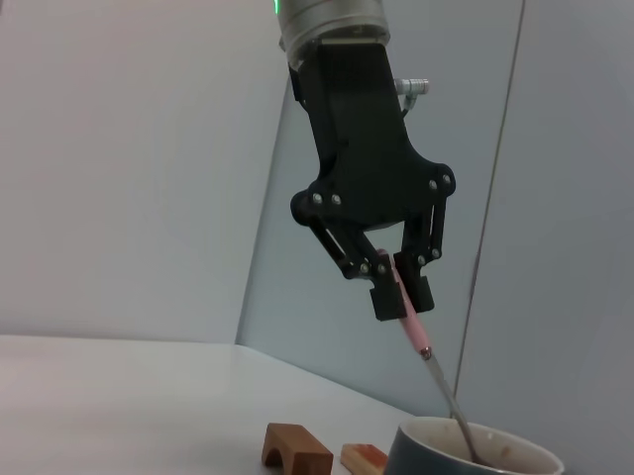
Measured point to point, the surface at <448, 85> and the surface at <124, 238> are 0.457 meters apart.
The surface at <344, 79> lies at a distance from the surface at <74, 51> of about 0.530 meters.
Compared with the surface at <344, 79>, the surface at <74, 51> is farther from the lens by 0.409 meters.
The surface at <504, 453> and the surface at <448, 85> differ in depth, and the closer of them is the surface at <504, 453>.
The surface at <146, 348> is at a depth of 0.768 meters.
